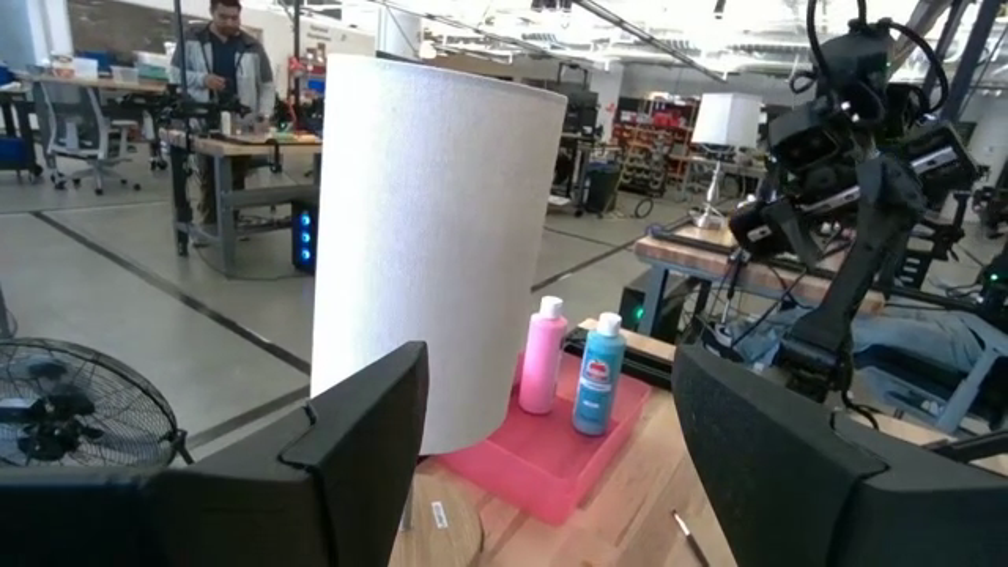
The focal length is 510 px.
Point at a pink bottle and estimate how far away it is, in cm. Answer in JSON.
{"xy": [547, 325], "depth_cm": 67.7}
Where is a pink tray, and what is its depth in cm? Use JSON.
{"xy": [529, 443], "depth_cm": 65.6}
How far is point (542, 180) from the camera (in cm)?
33.6
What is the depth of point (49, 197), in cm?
475.5
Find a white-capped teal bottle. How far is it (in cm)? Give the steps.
Pixel: (607, 344)
Opposite edges: (588, 433), (612, 314)
Span in the image = sqrt((612 - 588)^2 + (433 - 314)^2) = 121 px
Real span ≈ 16.4 cm
Distance = focal length * real span / span in the image = 510 * 16.4 / 121 = 69.1 cm
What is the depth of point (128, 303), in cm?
292.2
